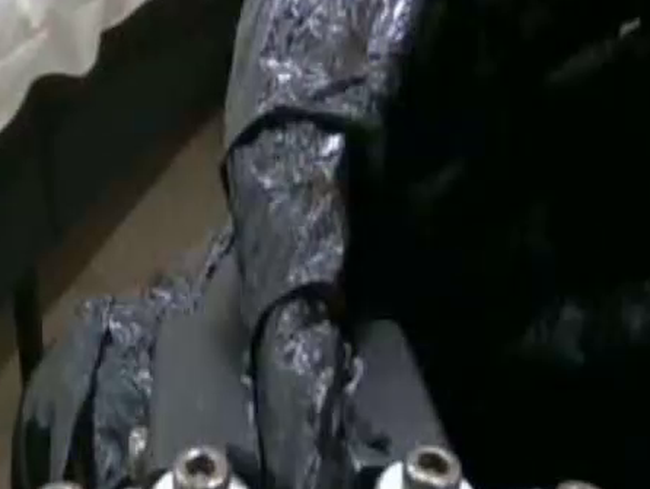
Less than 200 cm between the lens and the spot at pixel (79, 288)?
Yep.
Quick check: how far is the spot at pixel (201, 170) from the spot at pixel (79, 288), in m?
0.336 m.
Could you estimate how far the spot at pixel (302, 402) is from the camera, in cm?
9.7 cm.
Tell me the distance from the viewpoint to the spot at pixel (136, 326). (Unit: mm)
143 mm.
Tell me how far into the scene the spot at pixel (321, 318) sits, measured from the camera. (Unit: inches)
4.1 in.
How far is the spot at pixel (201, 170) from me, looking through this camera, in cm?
118.0 cm.
